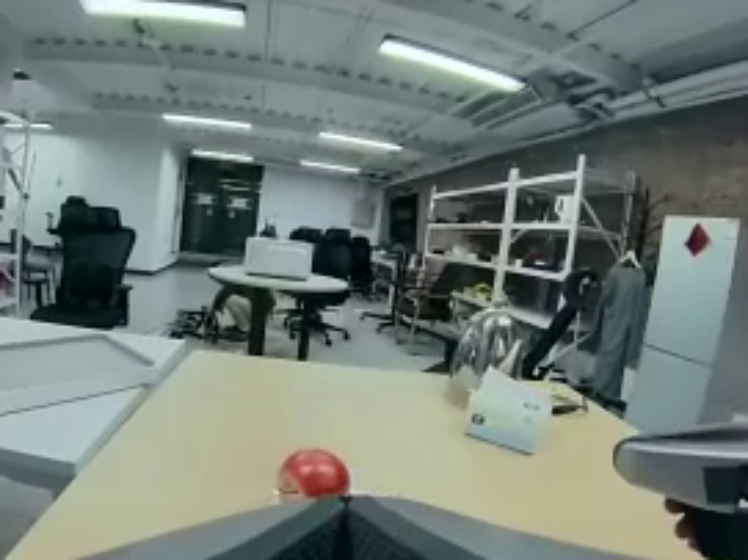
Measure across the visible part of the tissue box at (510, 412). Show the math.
Actual size ≈ 13.6 cm
Opposite edges: (470, 399), (546, 424)
Size in the image = √((546 − 470)² + (424 − 399)²) = 80 px
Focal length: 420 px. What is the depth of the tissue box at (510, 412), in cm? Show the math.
Distance from the camera = focal length × actual size / size in the image = 420 × 13.6 / 80 = 71.4 cm
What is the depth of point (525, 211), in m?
4.24
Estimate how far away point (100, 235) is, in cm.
257.1
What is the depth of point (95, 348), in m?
0.81
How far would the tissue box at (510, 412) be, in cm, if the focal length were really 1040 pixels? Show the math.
Distance from the camera = focal length × actual size / size in the image = 1040 × 13.6 / 80 = 176.8 cm
